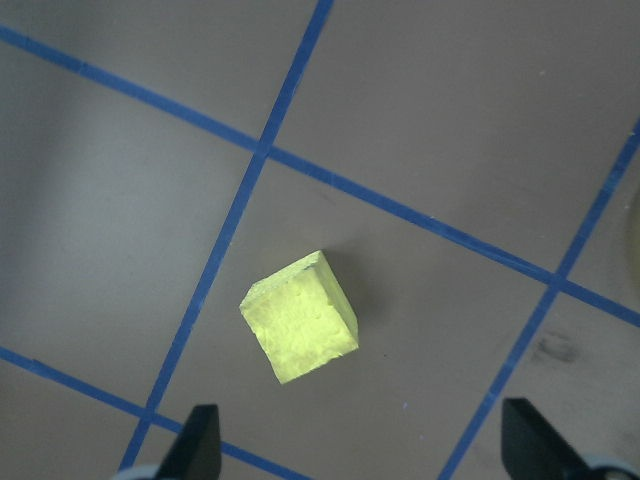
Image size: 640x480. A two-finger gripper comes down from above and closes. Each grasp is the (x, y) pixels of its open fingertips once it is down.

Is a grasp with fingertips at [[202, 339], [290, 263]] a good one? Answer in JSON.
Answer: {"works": false, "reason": "finger_hits_object"}

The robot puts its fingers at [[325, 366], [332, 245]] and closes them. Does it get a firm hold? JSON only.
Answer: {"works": true}

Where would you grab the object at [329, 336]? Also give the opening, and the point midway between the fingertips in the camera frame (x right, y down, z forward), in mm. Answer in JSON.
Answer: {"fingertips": [[252, 335], [350, 286]], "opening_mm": 79, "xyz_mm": [-16, 51, 328]}

